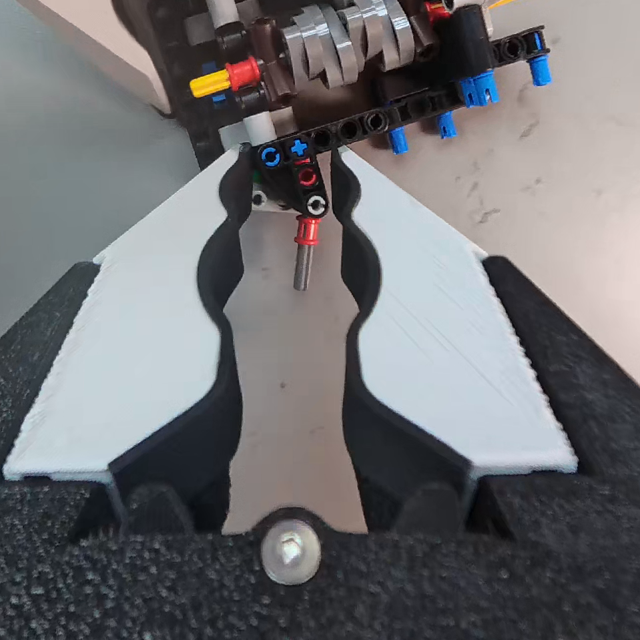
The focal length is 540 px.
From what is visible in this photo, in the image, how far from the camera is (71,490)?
6.5 cm

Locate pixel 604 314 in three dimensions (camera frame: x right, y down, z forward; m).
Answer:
(0.096, -0.005, 0.191)

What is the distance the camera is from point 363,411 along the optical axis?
76 millimetres

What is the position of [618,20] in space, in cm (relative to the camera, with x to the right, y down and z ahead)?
(9.5, -9.6, 15.9)

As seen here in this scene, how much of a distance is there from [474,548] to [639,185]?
16.4 centimetres

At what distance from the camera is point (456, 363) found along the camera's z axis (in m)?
0.080

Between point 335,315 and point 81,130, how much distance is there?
99 mm

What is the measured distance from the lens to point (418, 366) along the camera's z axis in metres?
0.079

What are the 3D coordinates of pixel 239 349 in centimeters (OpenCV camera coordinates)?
(-2.7, 0.7, 18.1)

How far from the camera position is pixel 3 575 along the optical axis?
0.193 ft

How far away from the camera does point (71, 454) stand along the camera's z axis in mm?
68

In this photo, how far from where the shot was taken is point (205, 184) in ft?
0.363

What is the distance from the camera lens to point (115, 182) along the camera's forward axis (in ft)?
0.520

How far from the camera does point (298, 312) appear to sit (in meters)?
0.179
